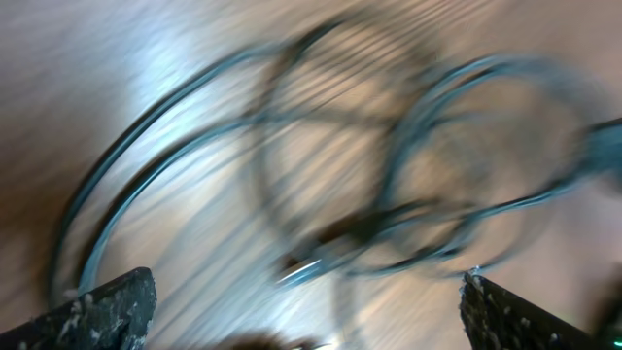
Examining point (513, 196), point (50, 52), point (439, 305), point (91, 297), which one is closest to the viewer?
point (91, 297)

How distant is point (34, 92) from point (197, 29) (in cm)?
6.0

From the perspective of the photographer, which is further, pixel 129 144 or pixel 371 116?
pixel 371 116

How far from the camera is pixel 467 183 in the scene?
240mm

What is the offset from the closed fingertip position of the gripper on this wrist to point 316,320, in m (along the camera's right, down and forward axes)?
(0.003, 0.048, 0.084)

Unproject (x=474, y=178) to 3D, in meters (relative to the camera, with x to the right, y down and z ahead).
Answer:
(0.126, 0.002, 0.244)

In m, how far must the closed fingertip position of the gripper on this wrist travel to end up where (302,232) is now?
0.071

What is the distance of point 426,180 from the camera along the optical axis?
0.700ft

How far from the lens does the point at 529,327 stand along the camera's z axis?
66mm

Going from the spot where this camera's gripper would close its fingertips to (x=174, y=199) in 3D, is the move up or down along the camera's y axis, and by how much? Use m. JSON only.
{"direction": "up", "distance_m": 0.024}

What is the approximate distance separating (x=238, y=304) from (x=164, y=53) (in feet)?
0.380

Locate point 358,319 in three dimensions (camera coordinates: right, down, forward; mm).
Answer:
(29, 90, 197)

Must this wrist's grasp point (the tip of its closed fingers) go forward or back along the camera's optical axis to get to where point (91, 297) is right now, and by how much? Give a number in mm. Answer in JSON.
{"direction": "back", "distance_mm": 24}

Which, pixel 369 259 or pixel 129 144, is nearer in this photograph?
pixel 129 144

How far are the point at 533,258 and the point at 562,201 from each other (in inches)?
2.94

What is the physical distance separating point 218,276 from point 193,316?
0.066 ft

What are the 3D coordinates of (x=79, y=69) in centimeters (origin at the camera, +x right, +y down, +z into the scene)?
(-8.1, -3.7, 10.8)

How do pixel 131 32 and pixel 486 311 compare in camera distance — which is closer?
pixel 486 311

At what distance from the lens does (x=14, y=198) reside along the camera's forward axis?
0.104 metres

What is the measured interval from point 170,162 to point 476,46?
218mm

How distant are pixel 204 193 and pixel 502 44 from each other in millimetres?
246

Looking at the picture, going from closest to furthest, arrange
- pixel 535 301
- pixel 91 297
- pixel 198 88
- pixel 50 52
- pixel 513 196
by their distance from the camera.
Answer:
pixel 91 297 < pixel 50 52 < pixel 198 88 < pixel 513 196 < pixel 535 301

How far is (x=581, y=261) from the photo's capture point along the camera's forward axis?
15.51 inches

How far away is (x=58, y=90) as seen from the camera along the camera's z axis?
0.349ft

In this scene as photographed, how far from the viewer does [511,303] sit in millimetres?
73

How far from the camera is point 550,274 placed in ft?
1.141

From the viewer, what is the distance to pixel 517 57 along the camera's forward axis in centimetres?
25.4
